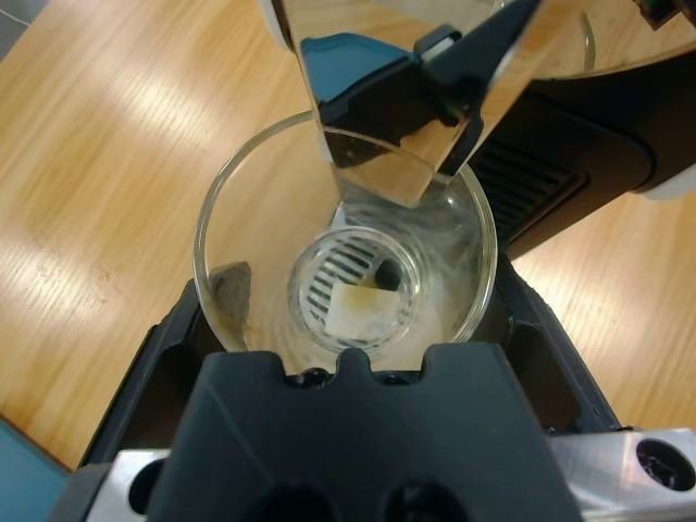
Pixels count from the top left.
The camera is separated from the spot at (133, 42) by 23 cm.
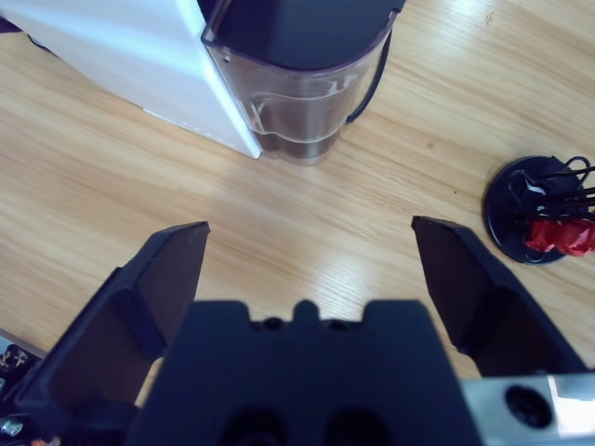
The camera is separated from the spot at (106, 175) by 28 cm.
